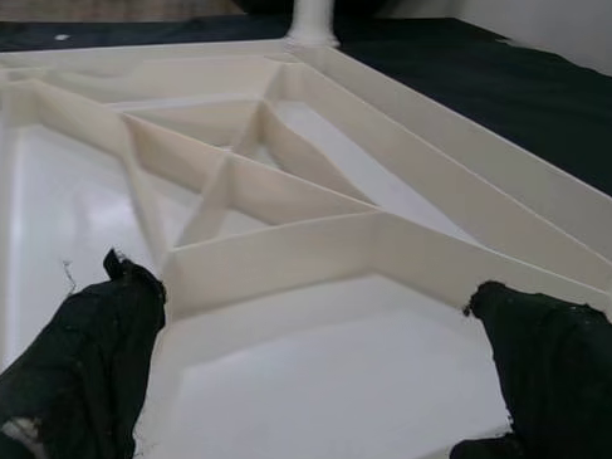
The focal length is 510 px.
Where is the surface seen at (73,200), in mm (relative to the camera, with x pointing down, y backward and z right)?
(-16, -283, -129)

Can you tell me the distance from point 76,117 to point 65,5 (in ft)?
2.315

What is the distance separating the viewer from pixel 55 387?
0.062m

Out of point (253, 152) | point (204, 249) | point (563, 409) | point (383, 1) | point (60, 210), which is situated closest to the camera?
point (563, 409)

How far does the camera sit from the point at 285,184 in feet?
0.878

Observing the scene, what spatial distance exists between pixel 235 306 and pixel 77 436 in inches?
6.37

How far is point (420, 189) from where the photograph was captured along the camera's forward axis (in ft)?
1.048

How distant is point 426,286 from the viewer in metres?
0.239

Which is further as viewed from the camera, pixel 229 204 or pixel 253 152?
pixel 253 152

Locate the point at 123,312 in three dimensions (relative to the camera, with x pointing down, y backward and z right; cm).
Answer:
(1.3, -8.2, -2.9)

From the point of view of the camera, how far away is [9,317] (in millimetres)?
201

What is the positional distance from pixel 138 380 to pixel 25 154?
0.291 m

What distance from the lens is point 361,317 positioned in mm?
227

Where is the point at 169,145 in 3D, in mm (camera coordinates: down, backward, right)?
(-51, -314, -83)

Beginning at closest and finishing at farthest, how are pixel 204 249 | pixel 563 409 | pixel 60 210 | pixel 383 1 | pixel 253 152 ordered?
pixel 563 409
pixel 204 249
pixel 60 210
pixel 253 152
pixel 383 1

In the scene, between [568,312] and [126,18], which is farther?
[126,18]

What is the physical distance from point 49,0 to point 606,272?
995 millimetres

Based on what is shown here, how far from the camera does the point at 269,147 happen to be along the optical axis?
35.3 cm

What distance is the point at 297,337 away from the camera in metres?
0.214

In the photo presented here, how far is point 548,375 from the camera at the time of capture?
80 millimetres

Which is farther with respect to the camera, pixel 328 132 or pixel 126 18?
pixel 126 18

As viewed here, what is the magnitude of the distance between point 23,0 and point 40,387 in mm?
1043

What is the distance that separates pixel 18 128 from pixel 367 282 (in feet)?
0.883
